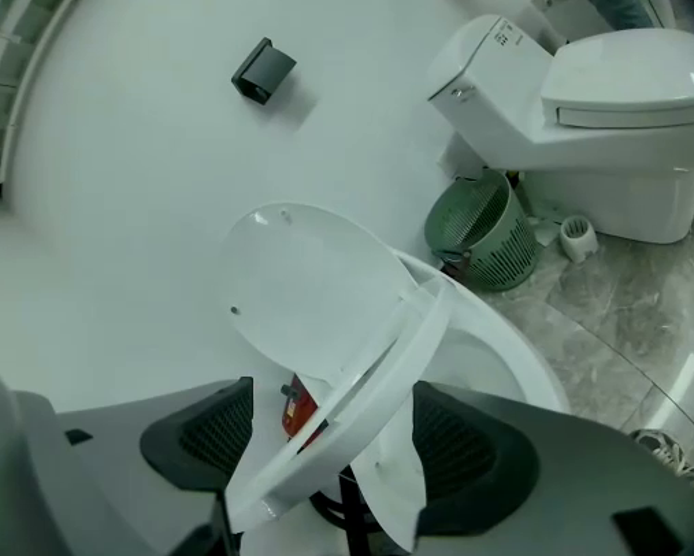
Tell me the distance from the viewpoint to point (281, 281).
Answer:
43.3 centimetres
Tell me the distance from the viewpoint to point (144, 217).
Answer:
57.6 centimetres
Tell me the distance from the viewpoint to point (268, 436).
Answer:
70.5 centimetres
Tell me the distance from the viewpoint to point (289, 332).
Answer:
45.8 centimetres
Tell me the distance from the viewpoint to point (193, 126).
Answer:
51.0 centimetres
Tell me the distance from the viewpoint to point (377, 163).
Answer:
68.9 centimetres
